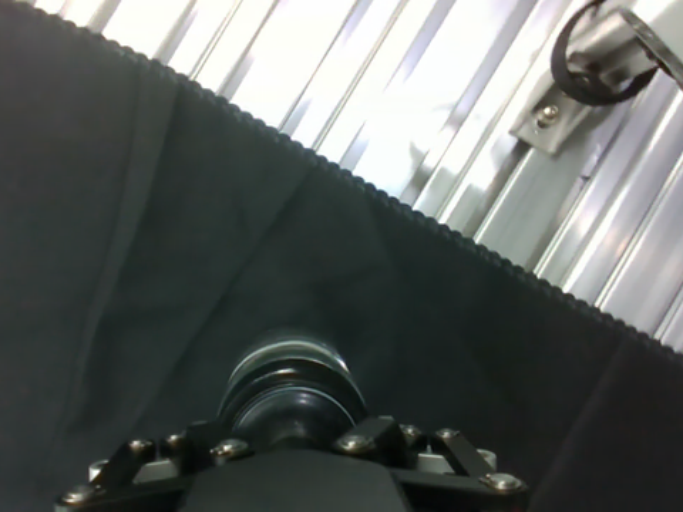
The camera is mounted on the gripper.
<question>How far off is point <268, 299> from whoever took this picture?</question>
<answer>36cm.</answer>
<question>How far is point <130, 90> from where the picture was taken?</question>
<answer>35cm.</answer>
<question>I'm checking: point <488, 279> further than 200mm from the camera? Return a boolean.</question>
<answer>True</answer>
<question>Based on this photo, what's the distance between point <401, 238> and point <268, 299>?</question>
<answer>8cm.</answer>
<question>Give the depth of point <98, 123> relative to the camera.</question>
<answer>35cm.</answer>
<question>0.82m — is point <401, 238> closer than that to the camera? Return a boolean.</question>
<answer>True</answer>
